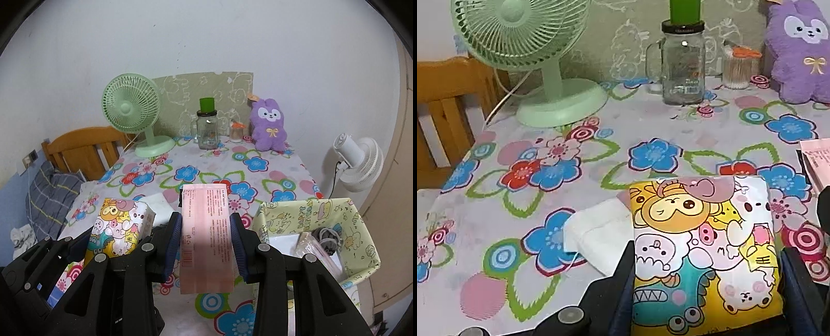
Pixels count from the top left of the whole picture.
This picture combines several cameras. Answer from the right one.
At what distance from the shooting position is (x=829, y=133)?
0.468 metres

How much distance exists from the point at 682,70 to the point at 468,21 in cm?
35.9

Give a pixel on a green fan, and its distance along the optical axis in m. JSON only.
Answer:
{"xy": [521, 29], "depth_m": 0.448}

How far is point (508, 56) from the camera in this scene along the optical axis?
487 millimetres

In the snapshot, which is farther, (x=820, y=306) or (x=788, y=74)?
(x=788, y=74)

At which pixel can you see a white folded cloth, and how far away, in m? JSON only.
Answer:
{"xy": [600, 236], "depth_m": 0.331}

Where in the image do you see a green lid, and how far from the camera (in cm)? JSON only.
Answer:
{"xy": [685, 10], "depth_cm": 51.0}

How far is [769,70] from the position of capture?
2.156ft

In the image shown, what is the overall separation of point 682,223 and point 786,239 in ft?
0.861

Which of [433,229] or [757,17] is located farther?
[757,17]

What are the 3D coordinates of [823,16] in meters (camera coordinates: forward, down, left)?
(0.592, -0.329, -0.408)

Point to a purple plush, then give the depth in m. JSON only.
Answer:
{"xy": [804, 50], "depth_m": 0.529}

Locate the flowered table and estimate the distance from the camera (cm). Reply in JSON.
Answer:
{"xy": [572, 162], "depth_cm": 48.8}

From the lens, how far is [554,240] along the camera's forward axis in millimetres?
372

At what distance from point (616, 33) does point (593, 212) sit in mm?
445

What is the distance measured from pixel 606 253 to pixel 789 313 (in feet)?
0.790

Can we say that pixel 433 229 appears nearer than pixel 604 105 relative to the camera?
Yes

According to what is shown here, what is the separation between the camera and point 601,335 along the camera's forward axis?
7.4 cm

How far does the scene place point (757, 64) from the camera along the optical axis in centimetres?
67.9

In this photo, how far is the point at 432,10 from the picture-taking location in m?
0.645

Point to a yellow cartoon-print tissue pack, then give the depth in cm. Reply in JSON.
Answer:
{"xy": [700, 264], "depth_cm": 10.1}

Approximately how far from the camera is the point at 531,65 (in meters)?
0.519

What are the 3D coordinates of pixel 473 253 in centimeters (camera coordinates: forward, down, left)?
(36.6, 9.6, 17.9)
